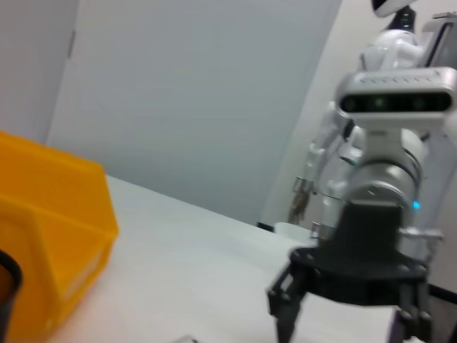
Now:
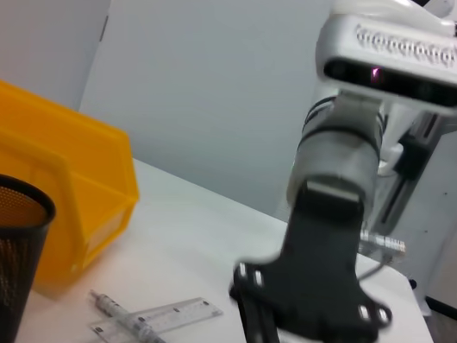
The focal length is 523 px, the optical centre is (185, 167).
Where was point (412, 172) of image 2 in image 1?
hidden
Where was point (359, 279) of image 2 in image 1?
hidden
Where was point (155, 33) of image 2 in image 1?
[127, 44]
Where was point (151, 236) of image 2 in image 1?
[133, 267]
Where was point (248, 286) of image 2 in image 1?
moved
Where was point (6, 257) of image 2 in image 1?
out of view
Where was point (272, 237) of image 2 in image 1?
[259, 252]
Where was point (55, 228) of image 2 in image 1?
[26, 285]
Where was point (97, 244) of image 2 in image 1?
[75, 293]
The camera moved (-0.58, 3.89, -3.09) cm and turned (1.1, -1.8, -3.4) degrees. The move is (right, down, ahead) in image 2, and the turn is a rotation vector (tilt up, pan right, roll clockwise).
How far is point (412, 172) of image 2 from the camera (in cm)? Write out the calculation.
In image 1: hidden, so can't triangulate
Estimated depth ≈ 195.1 cm
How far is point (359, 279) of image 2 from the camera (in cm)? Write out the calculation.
In image 1: hidden, so can't triangulate
Estimated depth ≈ 72.5 cm
